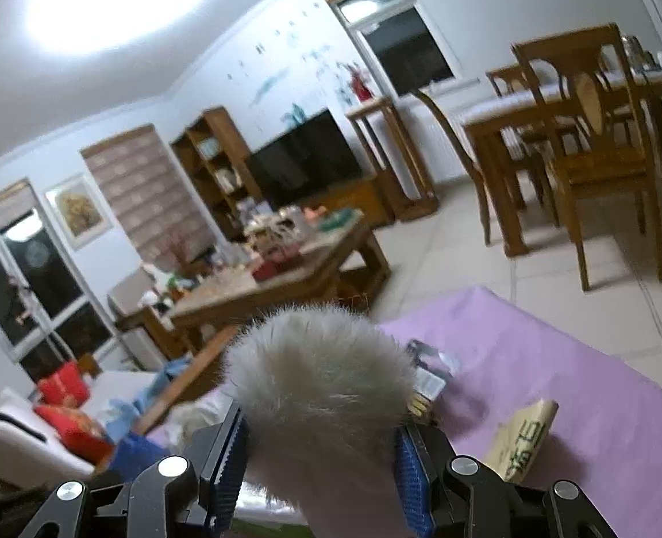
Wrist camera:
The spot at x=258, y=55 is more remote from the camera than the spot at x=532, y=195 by 1.01 m.
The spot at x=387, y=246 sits 2.76 m from the camera.
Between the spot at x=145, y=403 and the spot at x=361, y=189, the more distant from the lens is the spot at x=361, y=189.
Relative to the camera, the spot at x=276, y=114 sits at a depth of 3.63 m.
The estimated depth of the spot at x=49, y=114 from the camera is 2.49 m.
